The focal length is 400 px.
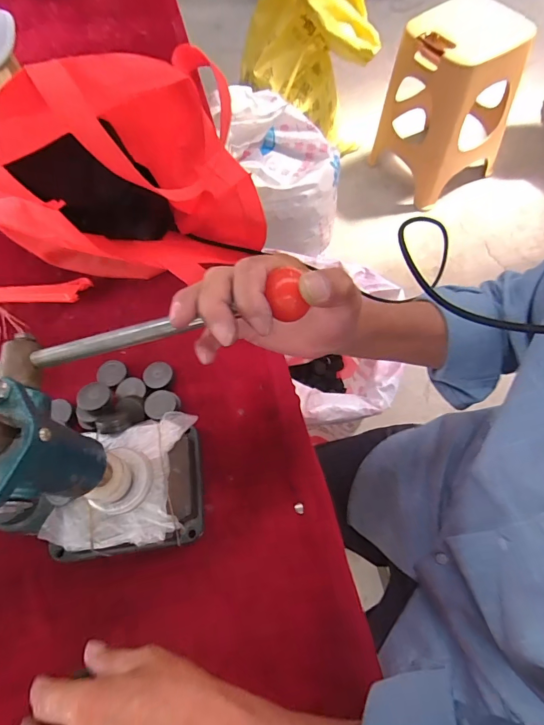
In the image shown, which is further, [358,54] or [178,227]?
[358,54]

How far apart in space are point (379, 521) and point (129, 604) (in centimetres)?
31.6

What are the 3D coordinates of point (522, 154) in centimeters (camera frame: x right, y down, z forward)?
(95.0, -78.9, 150.0)

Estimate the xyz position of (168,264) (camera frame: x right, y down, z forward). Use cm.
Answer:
(-11.2, -10.7, 43.1)

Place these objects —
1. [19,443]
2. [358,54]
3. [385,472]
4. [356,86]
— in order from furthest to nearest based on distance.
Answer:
[356,86] > [358,54] > [385,472] > [19,443]

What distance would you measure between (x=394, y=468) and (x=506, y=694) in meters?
0.25

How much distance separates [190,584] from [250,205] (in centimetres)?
39.3

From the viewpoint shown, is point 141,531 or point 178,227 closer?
point 141,531

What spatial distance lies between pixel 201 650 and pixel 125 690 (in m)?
0.09

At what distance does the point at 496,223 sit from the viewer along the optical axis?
1386 millimetres

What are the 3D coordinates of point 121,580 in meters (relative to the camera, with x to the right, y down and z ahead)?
(-0.140, 0.203, 0.373)

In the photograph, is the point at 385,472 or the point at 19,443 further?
the point at 385,472

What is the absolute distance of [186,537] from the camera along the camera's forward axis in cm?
37.9

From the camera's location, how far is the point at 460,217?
143.2 cm

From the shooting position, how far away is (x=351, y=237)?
1.39 metres

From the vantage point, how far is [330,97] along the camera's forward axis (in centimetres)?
137.3

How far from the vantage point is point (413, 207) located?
1.49m

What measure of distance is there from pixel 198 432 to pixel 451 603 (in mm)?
311

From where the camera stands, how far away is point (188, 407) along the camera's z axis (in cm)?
44.0

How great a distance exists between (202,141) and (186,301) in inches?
9.67

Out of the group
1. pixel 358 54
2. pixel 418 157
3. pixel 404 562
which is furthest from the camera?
pixel 418 157

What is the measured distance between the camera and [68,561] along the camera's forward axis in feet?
1.24

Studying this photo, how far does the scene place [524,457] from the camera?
0.31 m
